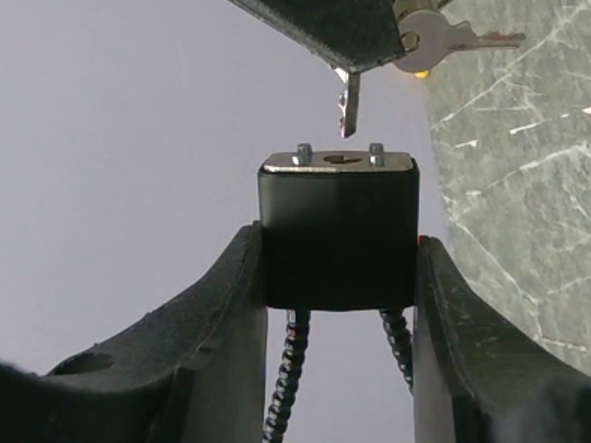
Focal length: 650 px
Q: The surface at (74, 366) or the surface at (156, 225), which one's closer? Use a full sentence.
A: For the surface at (156, 225) versus the surface at (74, 366), closer to the camera is the surface at (74, 366).
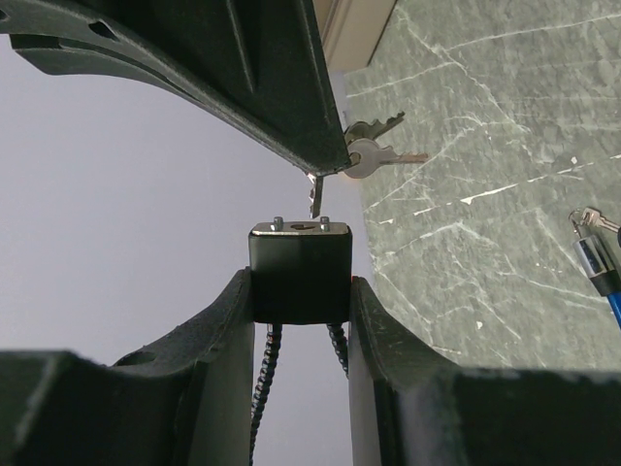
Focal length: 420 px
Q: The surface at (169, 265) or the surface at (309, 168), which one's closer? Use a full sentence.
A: For the surface at (309, 168) versus the surface at (169, 265), closer to the camera is the surface at (309, 168).
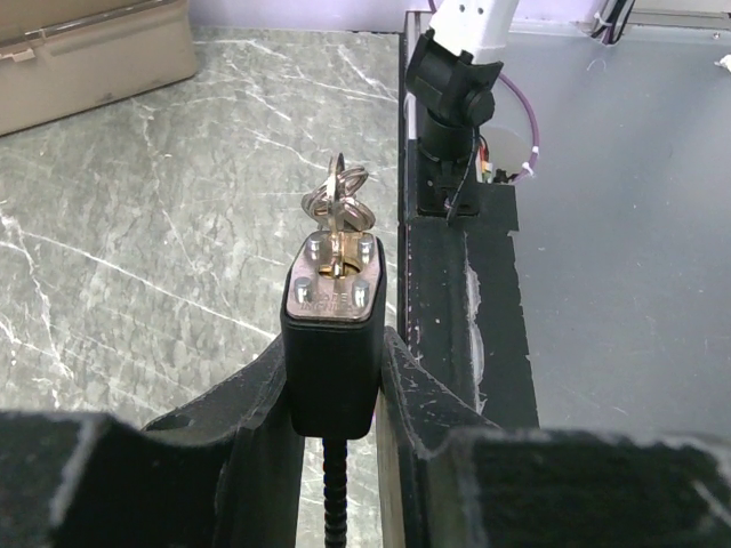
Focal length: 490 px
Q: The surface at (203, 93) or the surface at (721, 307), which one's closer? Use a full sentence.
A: For the surface at (721, 307) versus the surface at (203, 93), closer to the camera is the surface at (721, 307).
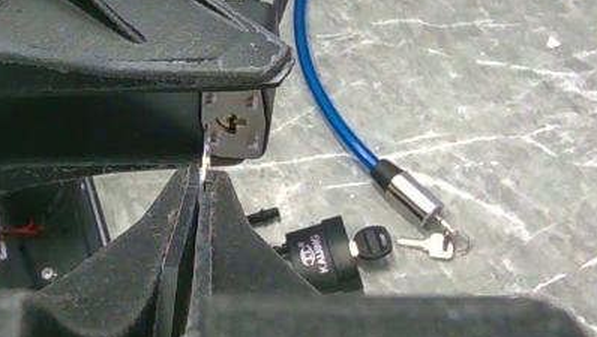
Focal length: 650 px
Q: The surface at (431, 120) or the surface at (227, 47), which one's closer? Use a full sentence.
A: For the surface at (227, 47) versus the surface at (431, 120), closer to the camera is the surface at (227, 47).
